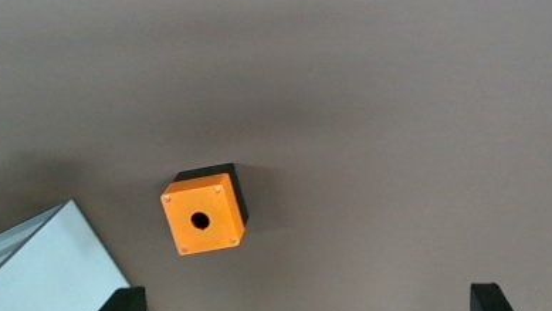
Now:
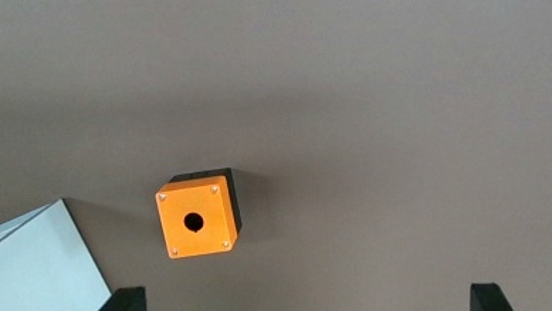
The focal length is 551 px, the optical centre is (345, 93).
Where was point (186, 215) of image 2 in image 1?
[192, 214]
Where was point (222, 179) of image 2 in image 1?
[225, 177]
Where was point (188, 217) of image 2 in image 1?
[194, 217]
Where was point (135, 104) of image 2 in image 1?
[135, 104]
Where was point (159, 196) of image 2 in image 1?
[164, 198]
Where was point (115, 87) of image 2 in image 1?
[113, 89]
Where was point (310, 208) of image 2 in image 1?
[314, 197]
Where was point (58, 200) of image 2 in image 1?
[69, 201]
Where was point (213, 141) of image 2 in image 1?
[215, 137]
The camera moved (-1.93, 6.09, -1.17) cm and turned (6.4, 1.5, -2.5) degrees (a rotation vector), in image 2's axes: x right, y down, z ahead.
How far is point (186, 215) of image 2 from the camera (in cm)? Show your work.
In image 1: (192, 214)
Lens distortion: small
Corrected for the turn = (192, 214) rotated by (-6.4, -1.5, 2.5) degrees = (165, 274)
Disparity in y = 274 - 215 = 59 px
Pixels from centre = 274 - 93 = 181 px
Depth = (focal length * move down - pixels from centre * move ahead) / disparity = (551 * 6.09 - 181 * (-1.17)) / 59 = (3355.59 - (-211.77)) / 59 = 3567.36 / 59 = 60.5 cm
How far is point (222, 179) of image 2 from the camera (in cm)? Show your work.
In image 1: (225, 177)
Lens distortion: small
Corrected for the turn = (225, 177) rotated by (-6.4, -1.5, 2.5) degrees = (202, 236)
Disparity in y = 236 - 179 = 57 px
Pixels from centre = 236 - 93 = 143 px
Depth = (focal length * move down - pixels from centre * move ahead) / disparity = (551 * 6.09 - 143 * (-1.17)) / 57 = (3355.59 - (-167.31)) / 57 = 3522.9 / 57 = 61.8 cm
